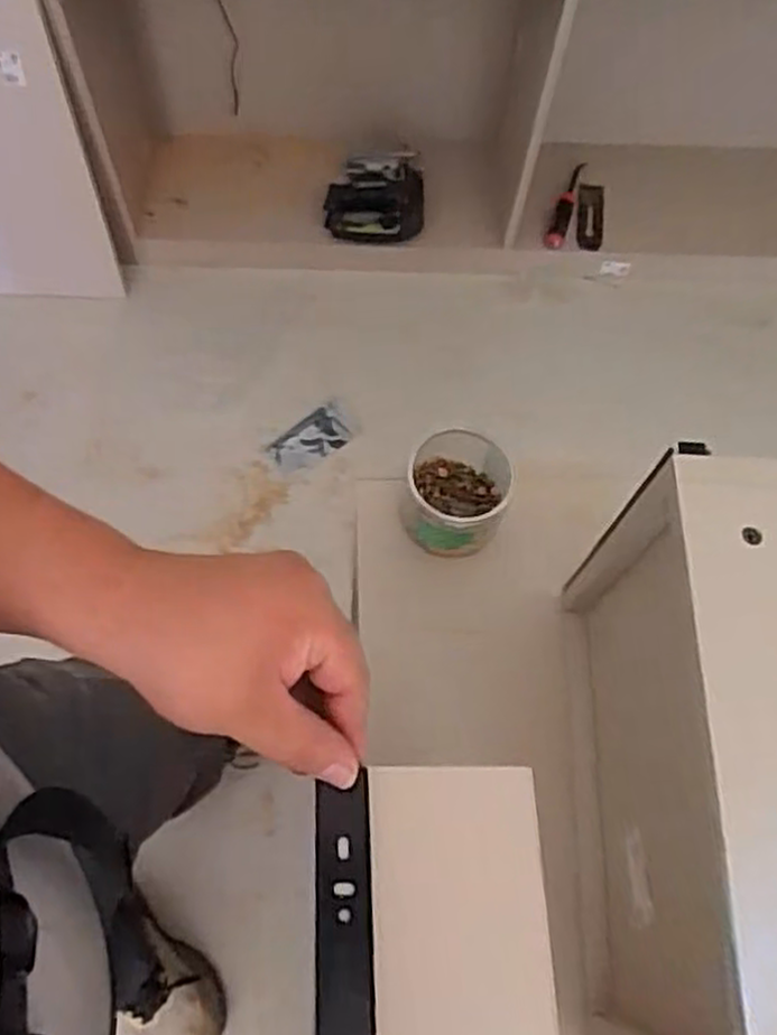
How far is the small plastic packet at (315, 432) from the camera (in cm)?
154.3
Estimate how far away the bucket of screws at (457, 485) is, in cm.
77.9
